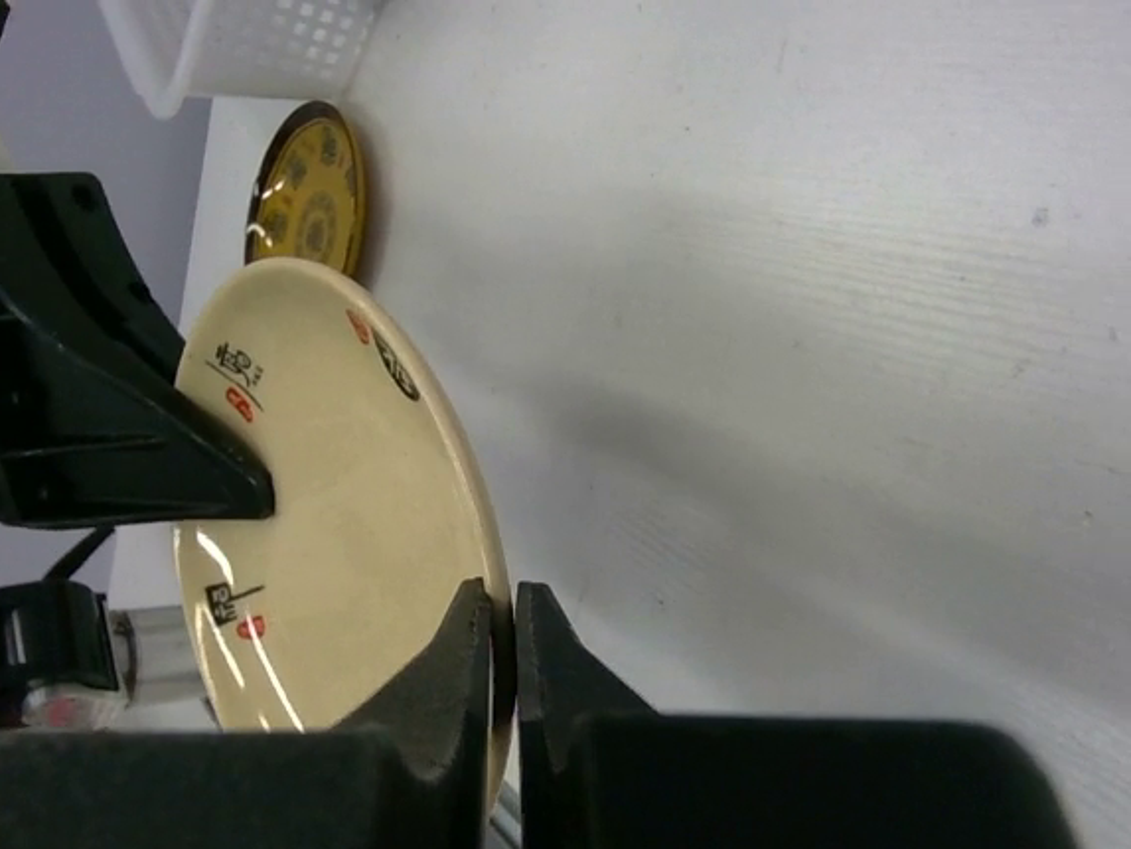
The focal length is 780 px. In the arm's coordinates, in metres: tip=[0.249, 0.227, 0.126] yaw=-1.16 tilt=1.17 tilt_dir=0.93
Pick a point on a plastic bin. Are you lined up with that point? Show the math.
Plastic bin: at (243, 50)
Where the gripper would land if lowered vertically: (836, 577)
Error right in the image ~ -0.253 m
Error up in the image ~ 0.262 m
Image right, in the arm's axes = (cos(yaw), sin(yaw)) = (cos(-1.16), sin(-1.16)) = (0.399, -0.917)
Image up, in the arm's axes = (-sin(yaw), cos(yaw)) = (0.917, 0.399)
Move = error right * image right + error up * image up = -0.253 * (0.399, -0.917) + 0.262 * (0.917, 0.399) = (0.139, 0.337) m
New position = tip + move = (0.249, 0.227) + (0.139, 0.337) = (0.388, 0.564) m
Length of the move = sqrt(0.139**2 + 0.337**2) = 0.365 m
Lined up (within 0.02 m)? 0.365 >= 0.02, so no
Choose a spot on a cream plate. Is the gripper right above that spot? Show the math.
Cream plate: at (334, 534)
Where the gripper would land if lowered vertically: (836, 577)
Error right in the image ~ -0.072 m
Error up in the image ~ 0.014 m
Image right, in the arm's axes = (cos(yaw), sin(yaw)) = (cos(-1.16), sin(-1.16)) = (0.399, -0.917)
Image up, in the arm's axes = (-sin(yaw), cos(yaw)) = (0.917, 0.399)
Move = error right * image right + error up * image up = -0.072 * (0.399, -0.917) + 0.014 * (0.917, 0.399) = (-0.016, 0.072) m
New position = tip + move = (0.249, 0.227) + (-0.016, 0.072) = (0.233, 0.299) m
Length of the move = sqrt((-0.016)**2 + 0.072**2) = 0.074 m
Lined up (within 0.02 m)? 0.074 >= 0.02, so no
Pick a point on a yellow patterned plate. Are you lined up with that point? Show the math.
Yellow patterned plate: at (304, 186)
Where the gripper would land if lowered vertically: (836, 577)
Error right in the image ~ -0.326 m
Error up in the image ~ 0.238 m
Image right, in the arm's axes = (cos(yaw), sin(yaw)) = (cos(-1.16), sin(-1.16)) = (0.399, -0.917)
Image up, in the arm's axes = (-sin(yaw), cos(yaw)) = (0.917, 0.399)
Move = error right * image right + error up * image up = -0.326 * (0.399, -0.917) + 0.238 * (0.917, 0.399) = (0.088, 0.394) m
New position = tip + move = (0.249, 0.227) + (0.088, 0.394) = (0.337, 0.621) m
Length of the move = sqrt(0.088**2 + 0.394**2) = 0.404 m
Lined up (within 0.02 m)? 0.404 >= 0.02, so no
